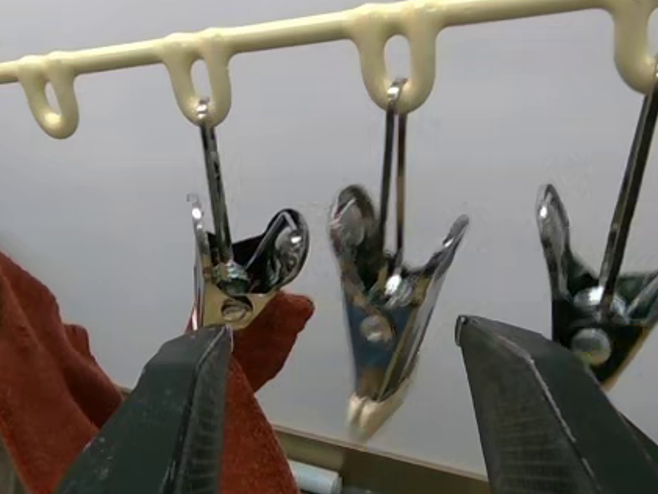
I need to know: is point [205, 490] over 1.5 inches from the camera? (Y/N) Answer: Y
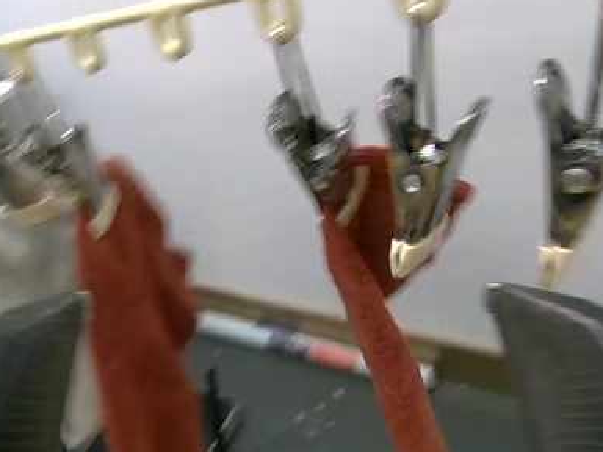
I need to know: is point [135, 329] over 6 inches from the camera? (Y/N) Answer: Y
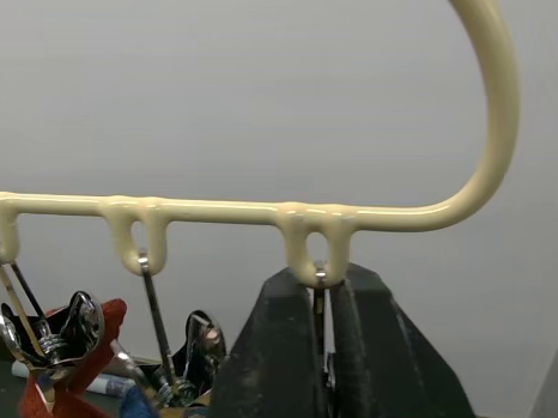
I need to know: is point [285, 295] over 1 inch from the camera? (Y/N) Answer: Y
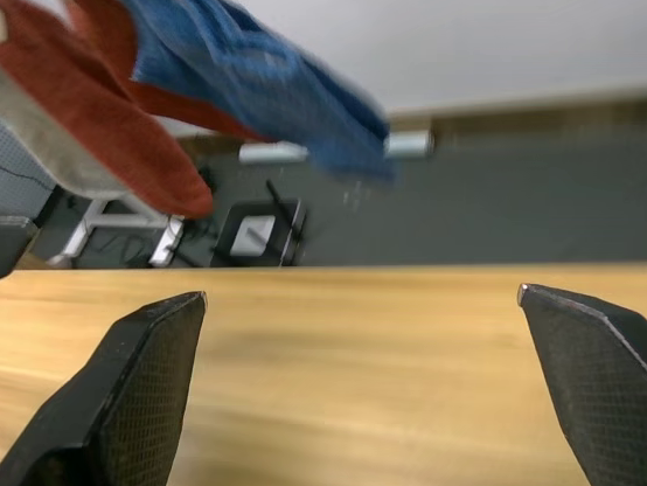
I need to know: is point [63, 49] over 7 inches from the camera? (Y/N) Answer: Y
